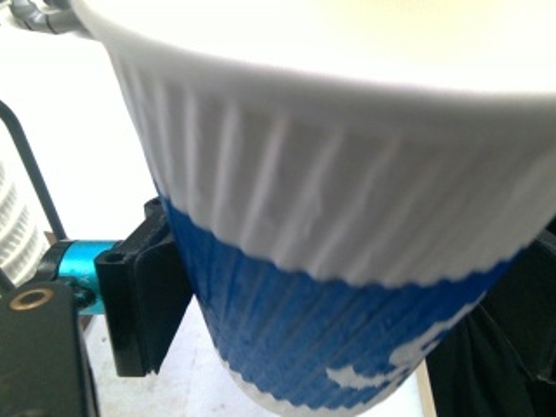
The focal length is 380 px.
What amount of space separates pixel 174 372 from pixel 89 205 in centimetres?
15.7

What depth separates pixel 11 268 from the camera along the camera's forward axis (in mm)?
189

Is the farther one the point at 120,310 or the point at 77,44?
the point at 77,44

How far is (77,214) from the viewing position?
11.91 inches

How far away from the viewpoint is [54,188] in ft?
1.05

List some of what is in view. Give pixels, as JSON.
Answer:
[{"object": "cup", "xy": [318, 216]}, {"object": "black wire holder", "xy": [23, 157]}]

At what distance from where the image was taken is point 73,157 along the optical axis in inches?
13.70

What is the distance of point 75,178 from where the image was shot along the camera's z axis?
0.33 meters

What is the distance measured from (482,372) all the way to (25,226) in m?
0.37

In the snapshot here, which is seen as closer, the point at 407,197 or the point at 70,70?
the point at 407,197

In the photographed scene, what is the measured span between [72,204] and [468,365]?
14.83 inches

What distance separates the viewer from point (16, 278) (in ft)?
0.64

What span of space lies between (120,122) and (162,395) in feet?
0.91

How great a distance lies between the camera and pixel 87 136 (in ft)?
1.22

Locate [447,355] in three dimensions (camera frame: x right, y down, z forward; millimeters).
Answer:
(162, 141, 352)

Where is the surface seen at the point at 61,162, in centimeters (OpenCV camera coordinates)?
(-19.1, -4.1, 34.1)

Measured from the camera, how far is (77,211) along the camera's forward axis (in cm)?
30.4

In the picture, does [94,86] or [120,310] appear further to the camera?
[94,86]
